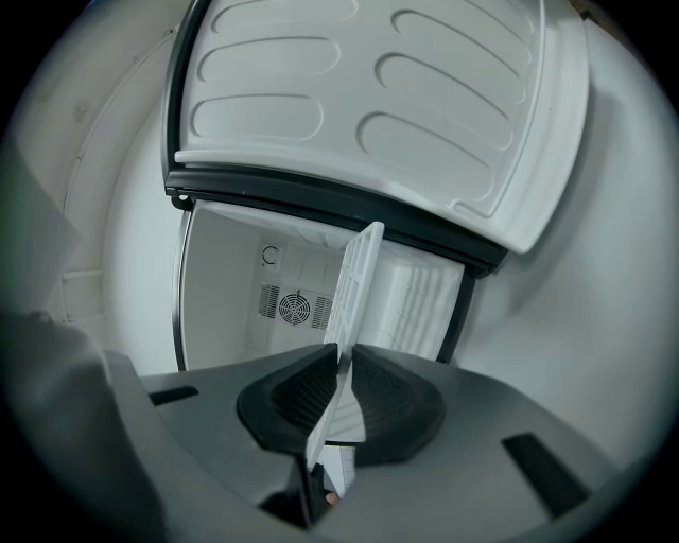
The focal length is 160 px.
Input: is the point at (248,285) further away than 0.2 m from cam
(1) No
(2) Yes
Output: (2) Yes
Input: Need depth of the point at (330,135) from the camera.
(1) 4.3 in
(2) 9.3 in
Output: (1) 4.3 in
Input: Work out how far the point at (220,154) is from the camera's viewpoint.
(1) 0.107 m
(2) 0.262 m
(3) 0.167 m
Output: (1) 0.107 m
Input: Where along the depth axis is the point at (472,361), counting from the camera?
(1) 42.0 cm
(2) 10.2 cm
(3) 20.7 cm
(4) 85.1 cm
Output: (3) 20.7 cm
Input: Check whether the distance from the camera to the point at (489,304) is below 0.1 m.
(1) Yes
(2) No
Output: (2) No
